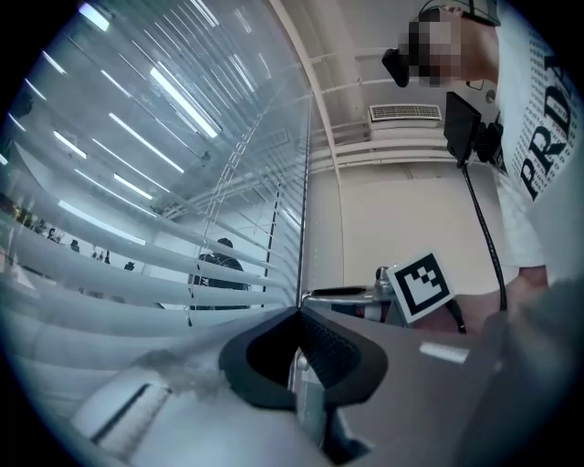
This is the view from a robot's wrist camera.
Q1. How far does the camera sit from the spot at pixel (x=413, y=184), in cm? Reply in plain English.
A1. From the viewpoint of this photo, the spot at pixel (x=413, y=184) is 151.7 centimetres away.

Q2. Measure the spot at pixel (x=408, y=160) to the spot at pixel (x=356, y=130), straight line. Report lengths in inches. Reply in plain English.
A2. Measured in 3D, the distance from the spot at pixel (x=408, y=160) to the spot at pixel (x=356, y=130) is 31.5 inches.

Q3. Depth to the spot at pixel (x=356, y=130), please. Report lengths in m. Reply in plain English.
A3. The spot at pixel (x=356, y=130) lies at roughly 1.510 metres from the camera.

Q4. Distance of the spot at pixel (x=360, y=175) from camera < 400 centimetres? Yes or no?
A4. yes

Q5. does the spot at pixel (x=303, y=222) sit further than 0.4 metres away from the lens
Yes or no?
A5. no

